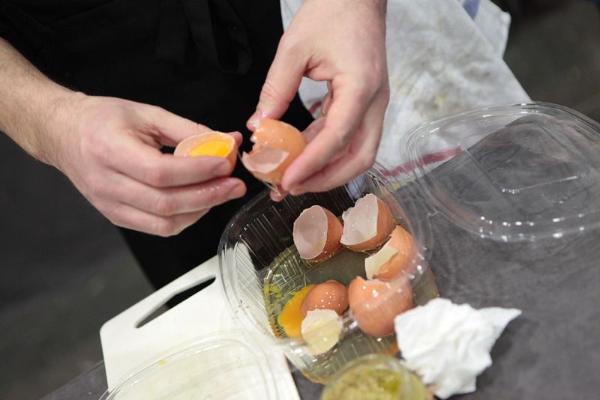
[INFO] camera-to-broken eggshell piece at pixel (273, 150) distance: 58.1 cm
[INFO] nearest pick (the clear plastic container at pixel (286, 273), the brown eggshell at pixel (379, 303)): the brown eggshell
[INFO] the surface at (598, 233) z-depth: 59.7 cm
